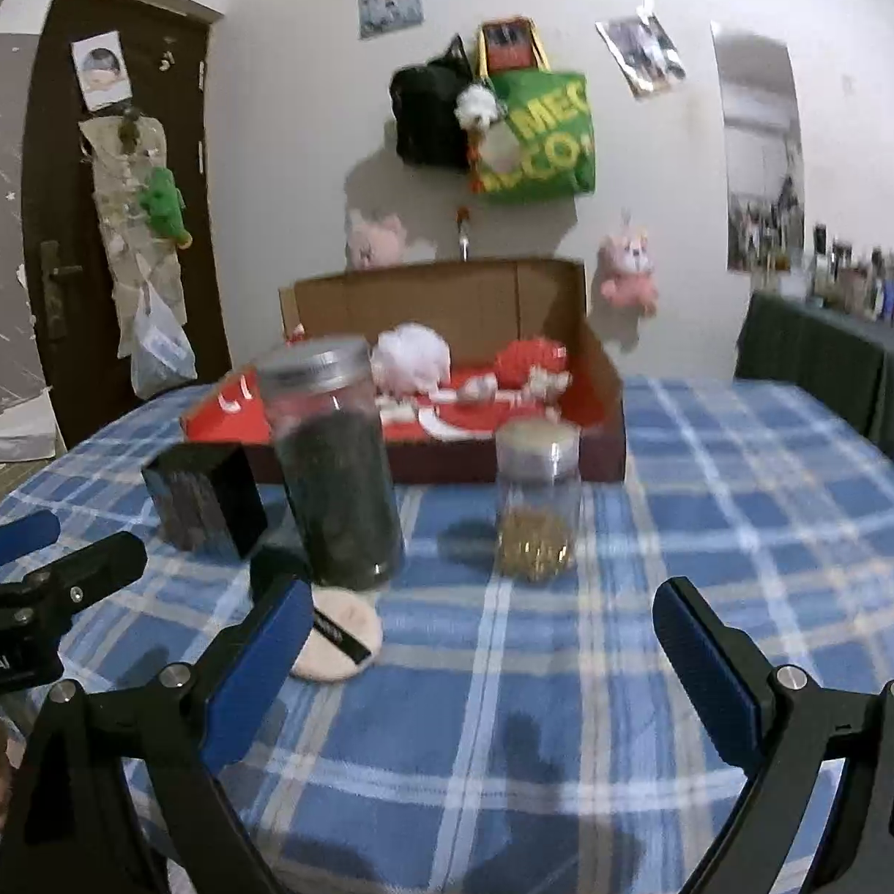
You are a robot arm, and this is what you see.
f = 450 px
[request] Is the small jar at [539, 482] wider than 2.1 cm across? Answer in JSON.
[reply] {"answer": true}
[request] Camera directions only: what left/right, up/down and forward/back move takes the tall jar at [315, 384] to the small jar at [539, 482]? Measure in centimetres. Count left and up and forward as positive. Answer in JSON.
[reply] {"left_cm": -9.7, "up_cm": -4.3, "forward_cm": 2.7}
